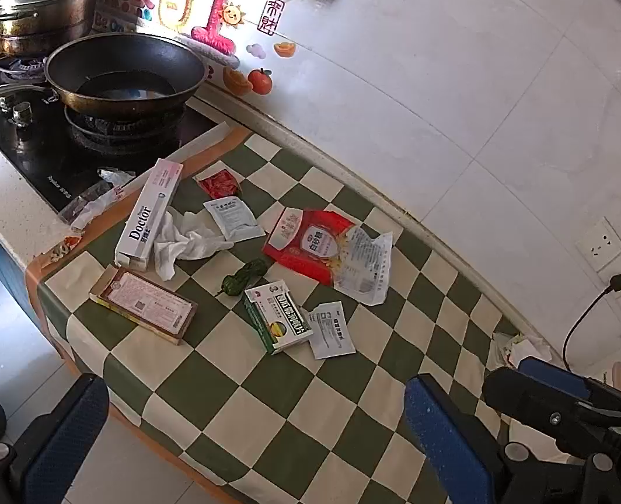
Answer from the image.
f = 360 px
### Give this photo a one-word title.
Kitchen

### Report the depth value at the long white carton at pixel (149, 216). (in cm) Round it.
Around 49 cm.

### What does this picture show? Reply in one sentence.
A robot gripper's camera looks down on a kitchen counter with a checkered cover, where small boxes, packets and a crumpled tissue lie near a stove with a pan on it.

### Distance from camera: which is greater, the packets at pixel (332, 330) or pixel (140, 345)?
The packets at pixel (332, 330).

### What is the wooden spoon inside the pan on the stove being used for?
There is no wooden spoon in the pan on the stove.

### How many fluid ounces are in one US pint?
16 fluid ounces

